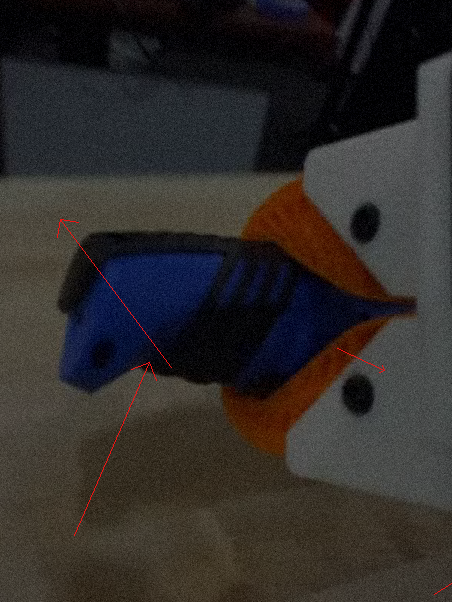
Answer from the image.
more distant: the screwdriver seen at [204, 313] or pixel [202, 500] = pixel [202, 500]
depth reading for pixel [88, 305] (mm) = 147
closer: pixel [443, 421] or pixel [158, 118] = pixel [443, 421]
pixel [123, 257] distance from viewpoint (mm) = 143
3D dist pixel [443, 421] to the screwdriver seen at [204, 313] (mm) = 71
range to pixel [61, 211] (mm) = 366
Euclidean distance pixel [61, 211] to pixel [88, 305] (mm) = 239
